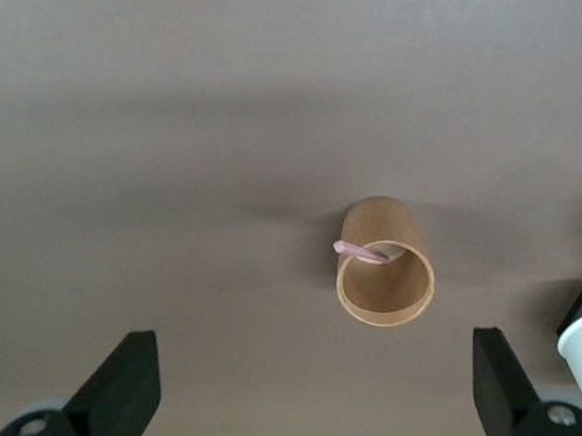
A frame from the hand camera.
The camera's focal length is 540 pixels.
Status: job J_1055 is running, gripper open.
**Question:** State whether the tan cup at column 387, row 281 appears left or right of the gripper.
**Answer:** Right

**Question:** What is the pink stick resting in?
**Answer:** The tan cup

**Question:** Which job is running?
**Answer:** J_1055

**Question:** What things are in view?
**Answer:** A cup, a pink stick, a white object at the right edge, and gripper fingers

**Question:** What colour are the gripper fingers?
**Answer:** The gripper fingers are black.

